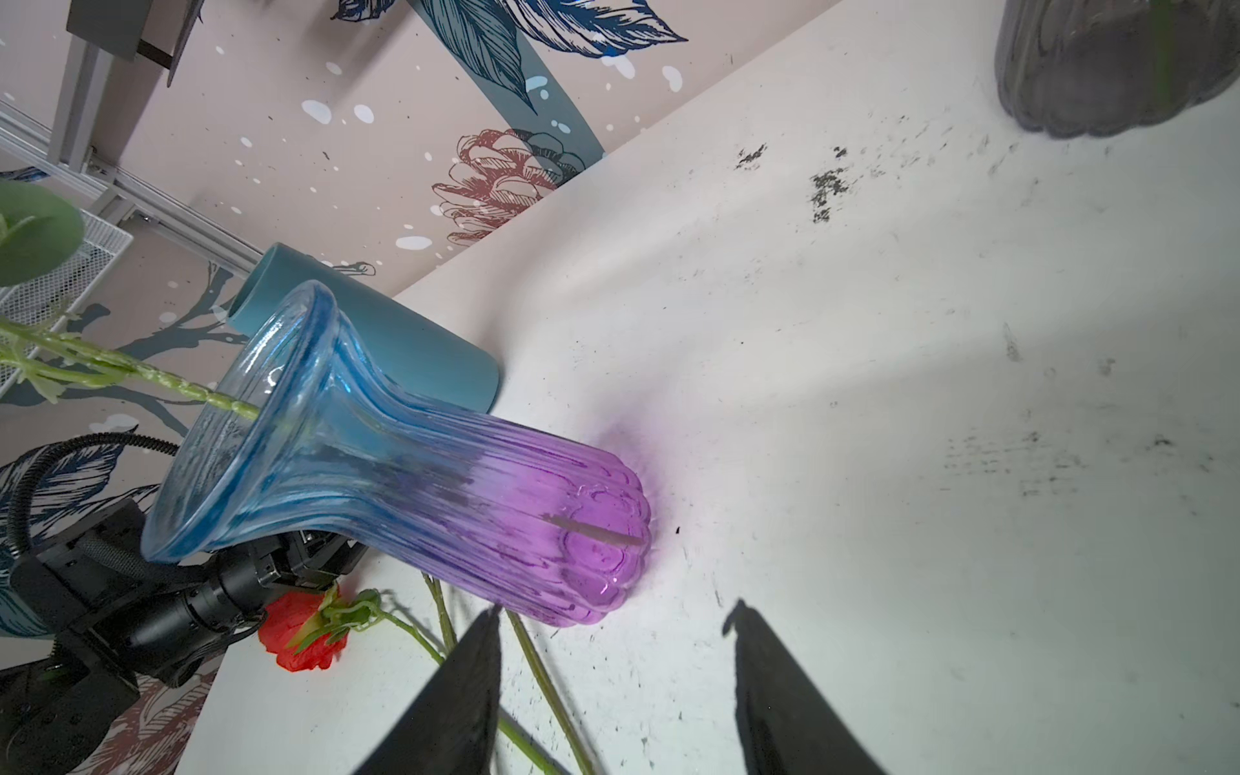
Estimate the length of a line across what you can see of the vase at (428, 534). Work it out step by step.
True span ≈ 20.3 cm
Endpoints: (210, 407), (578, 622)
Apparent span = √((578 - 210)² + (622 - 407)²) = 426 px
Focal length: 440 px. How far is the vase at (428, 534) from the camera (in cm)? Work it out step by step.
Depth = focal length × true span / apparent span = 440 × 20.3 / 426 = 21.0 cm
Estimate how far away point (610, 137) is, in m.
0.552
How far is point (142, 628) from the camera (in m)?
0.326
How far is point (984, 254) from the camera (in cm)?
23.8
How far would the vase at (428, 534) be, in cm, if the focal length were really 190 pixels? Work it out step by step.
Depth = focal length × true span / apparent span = 190 × 20.3 / 426 = 9.1 cm
